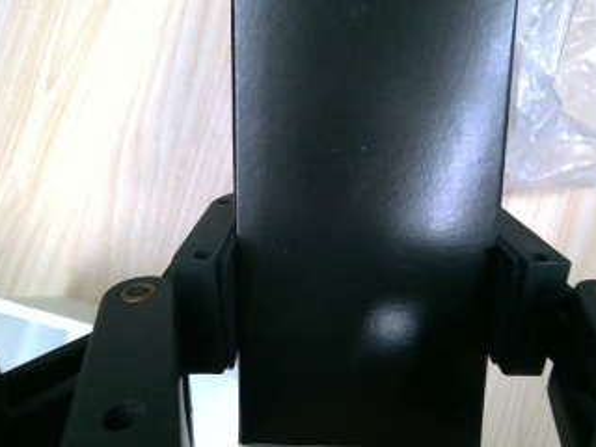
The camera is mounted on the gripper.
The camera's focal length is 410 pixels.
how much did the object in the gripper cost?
i can't tell its price from the photo.

Tell me the distance from the viewpoint to the spot at pixel x=410, y=427. I need it in mm. Roughly is fine. Just the number.
89

Could you estimate how far the spot at pixel x=187, y=153 is from the camera? I need it in mm. Roughly is fine. Just the number.
265

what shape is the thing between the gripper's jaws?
it looks like a long rectangle with straight sides.

In terms of distance from the camera, does the spot at pixel x=196, y=69 exceed the spot at pixel x=419, y=364?
yep

How far apart are the spot at pixel x=53, y=377 and the box at x=371, y=168 in real space, point to point? I need it in mm. Roughly is fine. Just the number.
69

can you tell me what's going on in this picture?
a black gripper is holding a glossy black box-like object above a light wood-grain surface, with some clear plastic at the upper right and something white at the lower left.

